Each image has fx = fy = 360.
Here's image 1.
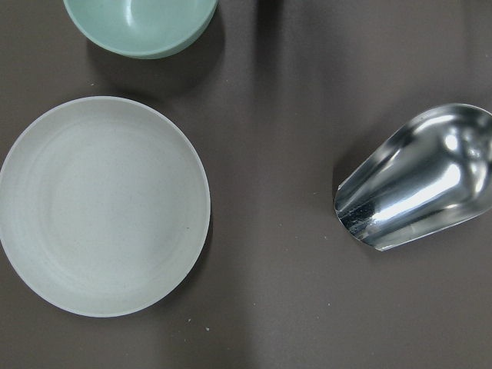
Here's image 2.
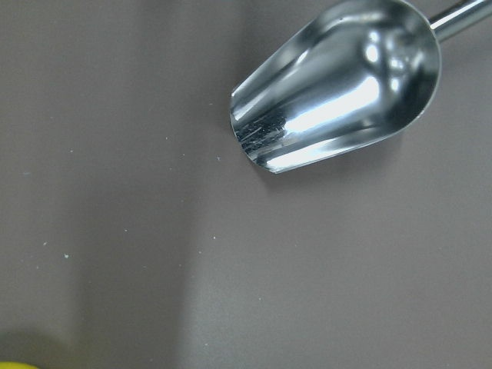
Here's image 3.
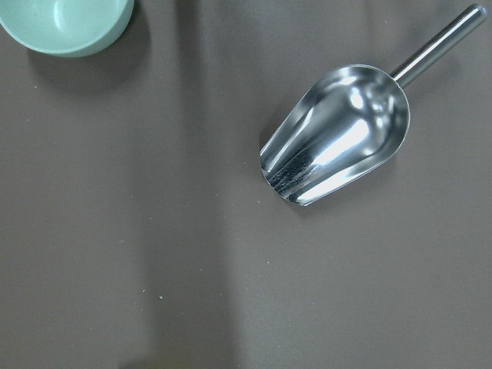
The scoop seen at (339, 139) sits 13 inches from the camera.
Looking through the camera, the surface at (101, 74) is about 15 inches away.
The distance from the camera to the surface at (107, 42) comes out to 14 inches.
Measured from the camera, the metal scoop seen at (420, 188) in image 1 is 12 inches away.
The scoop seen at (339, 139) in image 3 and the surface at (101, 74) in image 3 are 10 inches apart.
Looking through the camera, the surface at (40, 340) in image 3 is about 15 inches away.
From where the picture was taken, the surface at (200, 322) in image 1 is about 14 inches away.
